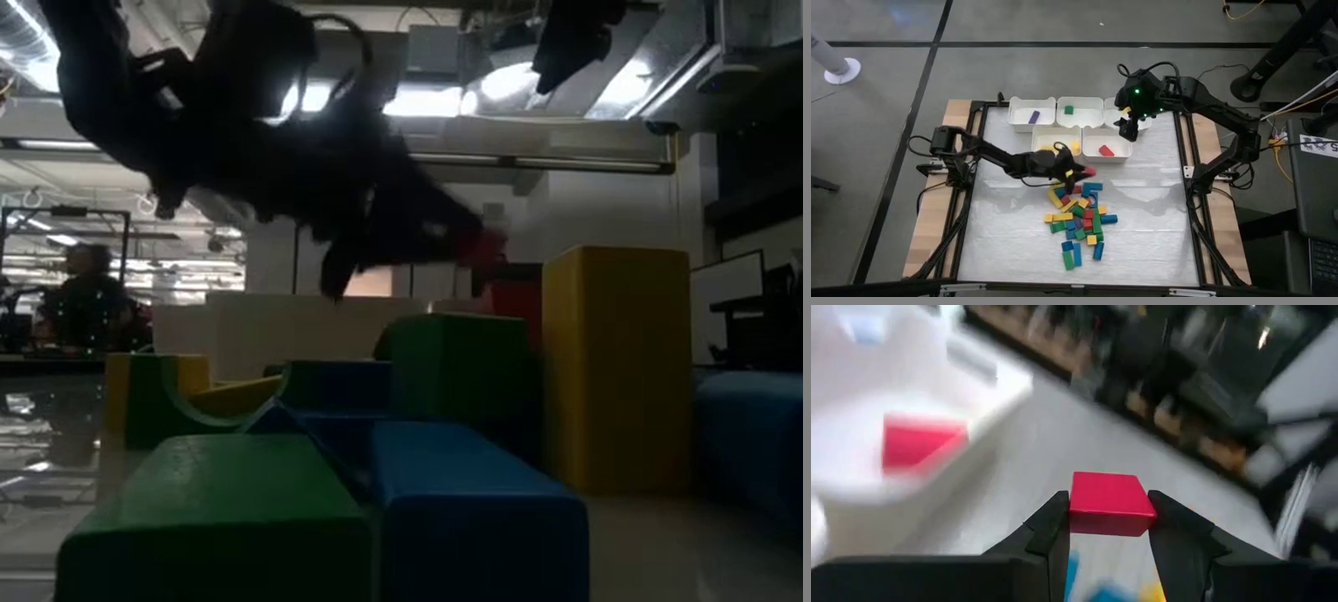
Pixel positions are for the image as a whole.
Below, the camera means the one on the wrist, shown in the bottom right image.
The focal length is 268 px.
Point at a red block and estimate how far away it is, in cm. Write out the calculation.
Position in the image: (1111, 503)
Edge pixels: (1070, 501), (1152, 506)
Apparent size = √((1152 - 1070)² + (506 - 501)²) = 82 px
True size ≈ 2.8 cm
Depth = focal length · true size / apparent size = 268 · 2.8 / 82 = 9.2 cm
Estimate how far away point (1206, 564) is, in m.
0.058
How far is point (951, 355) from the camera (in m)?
0.270
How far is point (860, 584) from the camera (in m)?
0.037
